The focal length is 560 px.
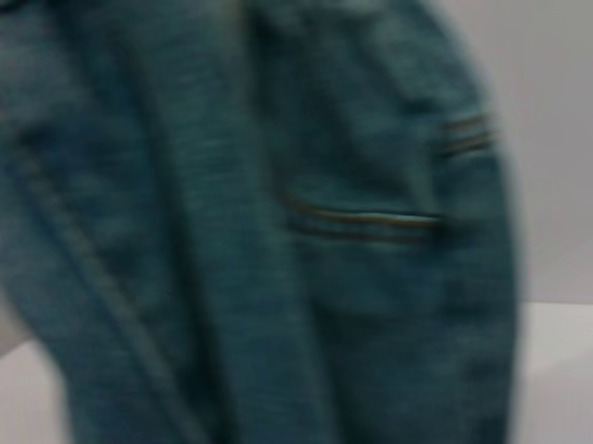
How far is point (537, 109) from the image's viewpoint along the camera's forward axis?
1.049ft

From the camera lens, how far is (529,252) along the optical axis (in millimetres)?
371

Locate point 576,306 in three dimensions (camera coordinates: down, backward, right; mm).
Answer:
(54, -368, 178)

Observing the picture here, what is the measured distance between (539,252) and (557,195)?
0.045 m

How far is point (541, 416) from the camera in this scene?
291 mm

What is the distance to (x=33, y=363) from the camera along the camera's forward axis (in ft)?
1.914

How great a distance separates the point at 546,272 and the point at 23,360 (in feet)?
1.703

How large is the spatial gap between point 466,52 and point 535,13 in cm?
4.1

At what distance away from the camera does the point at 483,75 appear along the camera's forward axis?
1.070ft

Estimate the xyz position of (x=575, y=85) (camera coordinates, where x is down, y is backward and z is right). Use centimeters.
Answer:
(-7.4, -30.3, 14.6)

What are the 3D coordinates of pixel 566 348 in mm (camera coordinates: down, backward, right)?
(74, -335, 156)

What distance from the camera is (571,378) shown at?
310 mm

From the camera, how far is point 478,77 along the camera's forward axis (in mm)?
328

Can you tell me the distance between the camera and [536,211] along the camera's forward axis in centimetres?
35.2

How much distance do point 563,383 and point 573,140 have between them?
0.135 m

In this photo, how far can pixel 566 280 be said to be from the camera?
36.7cm

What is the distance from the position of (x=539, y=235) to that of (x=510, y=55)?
11.7cm

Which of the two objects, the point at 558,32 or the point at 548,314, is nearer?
the point at 558,32

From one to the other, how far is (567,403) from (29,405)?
434 mm
